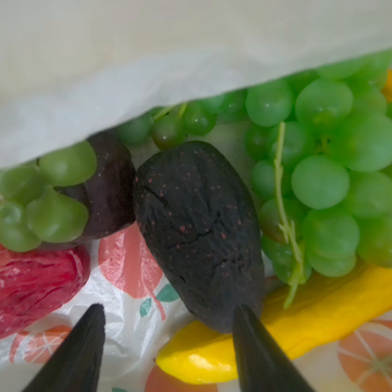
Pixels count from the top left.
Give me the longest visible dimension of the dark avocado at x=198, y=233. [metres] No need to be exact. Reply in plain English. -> It's about 0.08 m long.
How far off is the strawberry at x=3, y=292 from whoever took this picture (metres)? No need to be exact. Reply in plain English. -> 0.12 m from the camera.
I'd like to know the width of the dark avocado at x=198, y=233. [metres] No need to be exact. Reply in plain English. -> Best guess: 0.05 m.
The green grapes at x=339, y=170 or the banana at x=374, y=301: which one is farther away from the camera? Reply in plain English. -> The banana, I'd say.
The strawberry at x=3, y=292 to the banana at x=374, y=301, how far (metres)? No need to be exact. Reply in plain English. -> Roughly 0.17 m in a straight line.
